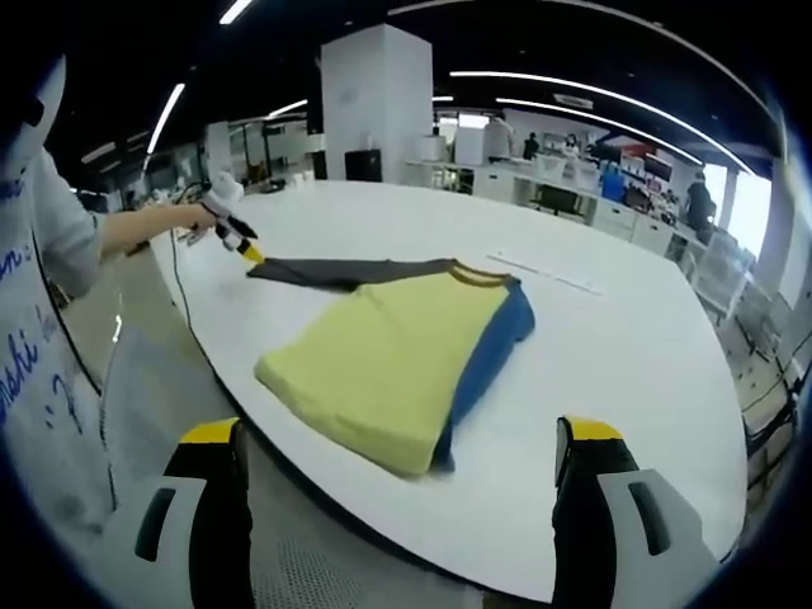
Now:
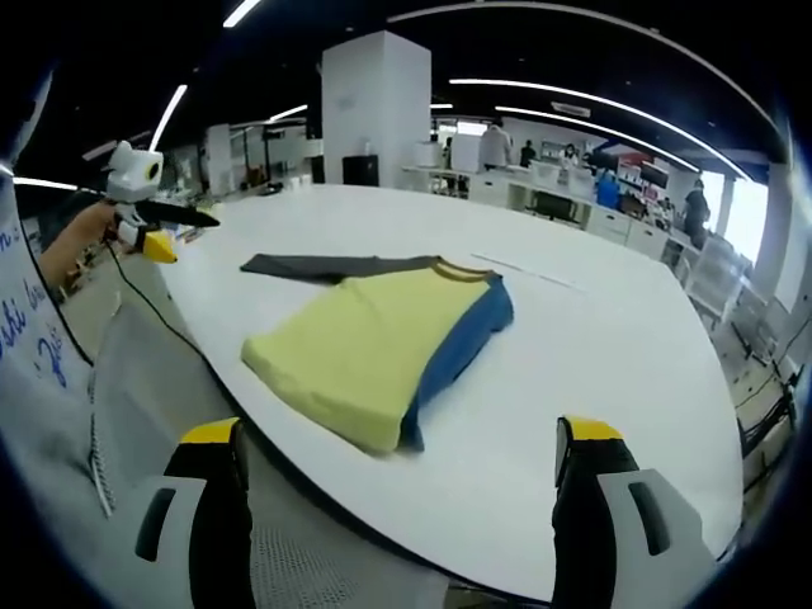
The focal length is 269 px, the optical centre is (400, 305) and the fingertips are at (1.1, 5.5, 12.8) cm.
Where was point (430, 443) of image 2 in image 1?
[462, 463]
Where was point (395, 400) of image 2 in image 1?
[424, 419]
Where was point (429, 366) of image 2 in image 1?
[460, 381]
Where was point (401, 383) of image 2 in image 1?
[429, 401]
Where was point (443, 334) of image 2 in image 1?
[468, 345]
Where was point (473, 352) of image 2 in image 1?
[499, 363]
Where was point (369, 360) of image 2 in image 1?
[393, 376]
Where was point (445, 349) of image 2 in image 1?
[473, 362]
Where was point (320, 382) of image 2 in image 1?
[343, 401]
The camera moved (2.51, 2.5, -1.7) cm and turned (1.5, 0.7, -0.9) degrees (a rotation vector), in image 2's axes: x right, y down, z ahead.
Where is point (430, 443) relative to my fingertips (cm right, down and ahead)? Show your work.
Same point in image 1: (462, 463)
Lens distortion: too large to triangulate
Estimated depth: about 24.5 cm
Right of the camera: about 3.1 cm
Down from the camera: about 14.0 cm
Offset = (right, down, depth) - fingertips = (3.1, 14.0, 24.5) - (1.1, 5.5, 12.8) = (2.0, 8.5, 11.7) cm
Would the fingertips close on that exact spot? no
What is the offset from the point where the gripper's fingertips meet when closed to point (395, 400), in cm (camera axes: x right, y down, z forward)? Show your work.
Same point in image 1: (424, 419)
Lens distortion: too large to triangulate
Estimated depth: about 25.7 cm
Right of the camera: about -0.5 cm
Down from the camera: about 9.5 cm
Offset = (right, down, depth) - fingertips = (-0.5, 9.5, 25.7) - (1.1, 5.5, 12.8) = (-1.6, 4.0, 12.9) cm
Would the fingertips close on that exact spot? no
